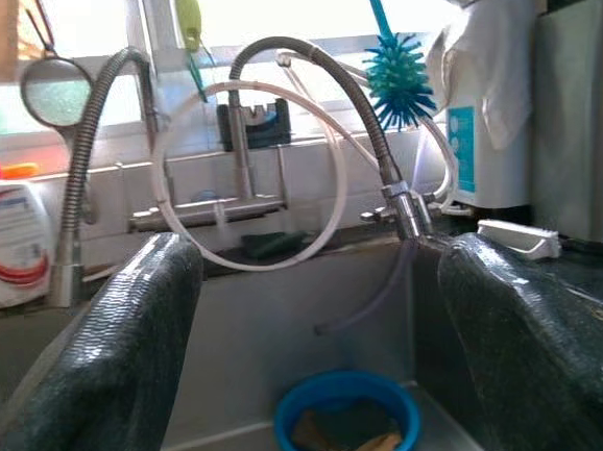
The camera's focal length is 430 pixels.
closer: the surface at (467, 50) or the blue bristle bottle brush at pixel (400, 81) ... The blue bristle bottle brush at pixel (400, 81)
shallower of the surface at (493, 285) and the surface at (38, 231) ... The surface at (493, 285)
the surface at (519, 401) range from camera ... 6.9 cm
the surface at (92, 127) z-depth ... 32.1 cm
